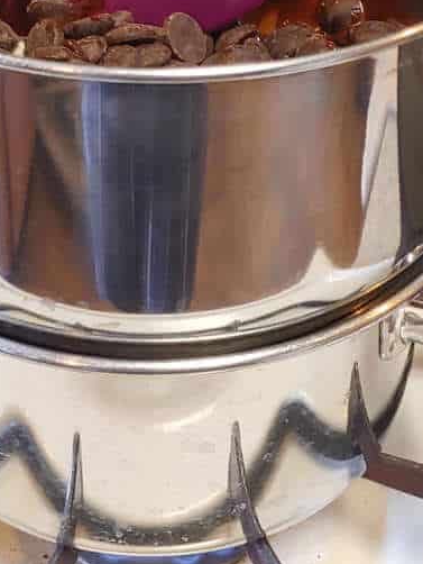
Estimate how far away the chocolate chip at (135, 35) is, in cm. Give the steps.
Edge pixels: (105, 37), (164, 30)
Real span ≈ 2.1 cm
Apparent span = √((164 − 105)² + (37 − 30)²) = 59 px
Focal length ≈ 1280 px
Distance from the camera = focal length × real span ÷ apparent span = 1280 × 2.1 ÷ 59 = 45.6 cm
